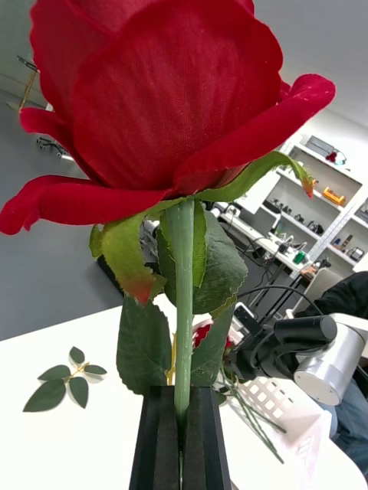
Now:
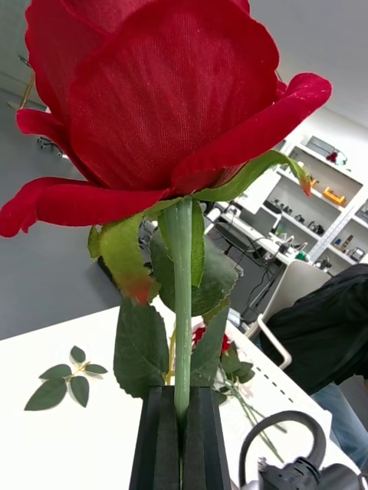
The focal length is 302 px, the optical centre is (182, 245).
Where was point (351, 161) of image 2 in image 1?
[350, 161]
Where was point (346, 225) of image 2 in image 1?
[346, 225]
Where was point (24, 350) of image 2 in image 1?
[23, 351]
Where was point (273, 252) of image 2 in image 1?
[272, 252]
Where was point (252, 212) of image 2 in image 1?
[251, 212]
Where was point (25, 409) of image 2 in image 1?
[24, 410]
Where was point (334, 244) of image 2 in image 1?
[334, 244]
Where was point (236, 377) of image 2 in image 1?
[236, 376]
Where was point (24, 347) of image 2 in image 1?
[23, 348]
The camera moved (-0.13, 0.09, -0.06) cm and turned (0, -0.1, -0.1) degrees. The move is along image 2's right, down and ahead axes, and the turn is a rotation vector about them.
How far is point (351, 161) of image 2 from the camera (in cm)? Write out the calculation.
Same point in image 1: (350, 161)
Lens distortion: small
With the camera's turn undone = (350, 161) rotated by (0, 0.1, 0.1) degrees = (351, 161)
Disparity in x = 351 − 351 = 0 px, too small to triangulate
Estimated depth ≈ 476.8 cm
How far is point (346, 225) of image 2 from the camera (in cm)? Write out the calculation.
Same point in image 1: (346, 225)
Lens distortion: small
With the camera's turn undone = (346, 225) rotated by (0, 0.1, 0.1) degrees = (347, 225)
Disparity in x = 347 − 346 = 1 px, too small to triangulate
Estimated depth ≈ 497.5 cm
